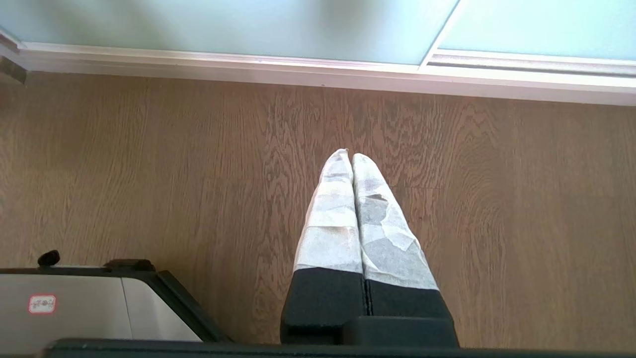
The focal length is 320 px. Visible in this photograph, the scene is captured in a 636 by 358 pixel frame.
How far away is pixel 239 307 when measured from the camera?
668 mm

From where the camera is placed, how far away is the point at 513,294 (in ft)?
2.273

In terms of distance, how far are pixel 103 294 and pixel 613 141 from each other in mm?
1087

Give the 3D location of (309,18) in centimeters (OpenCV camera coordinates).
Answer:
(-1.8, -28.6, 56.1)

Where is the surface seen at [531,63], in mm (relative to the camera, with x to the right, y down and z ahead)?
(441, -243, 655)

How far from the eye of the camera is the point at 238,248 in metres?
0.688

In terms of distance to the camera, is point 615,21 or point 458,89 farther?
point 458,89

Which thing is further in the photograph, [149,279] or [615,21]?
[615,21]

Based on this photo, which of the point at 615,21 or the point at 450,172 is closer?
the point at 615,21

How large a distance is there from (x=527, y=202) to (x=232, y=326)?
2.332ft

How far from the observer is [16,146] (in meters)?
0.711

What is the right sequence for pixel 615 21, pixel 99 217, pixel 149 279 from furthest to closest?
pixel 99 217
pixel 615 21
pixel 149 279

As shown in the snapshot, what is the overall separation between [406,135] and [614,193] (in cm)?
51.8

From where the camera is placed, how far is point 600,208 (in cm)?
73.9

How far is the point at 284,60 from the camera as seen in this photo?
690 mm

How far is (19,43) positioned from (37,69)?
7.2cm

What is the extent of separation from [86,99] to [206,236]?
437 mm

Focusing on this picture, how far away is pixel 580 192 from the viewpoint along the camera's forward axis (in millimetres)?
742

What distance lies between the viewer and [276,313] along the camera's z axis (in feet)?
2.183

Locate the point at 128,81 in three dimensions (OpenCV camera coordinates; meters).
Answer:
(-0.455, -0.234, 0.751)

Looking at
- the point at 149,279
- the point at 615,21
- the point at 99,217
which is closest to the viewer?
the point at 149,279

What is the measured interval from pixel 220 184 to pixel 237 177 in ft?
0.127

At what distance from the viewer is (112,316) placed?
40.7 centimetres
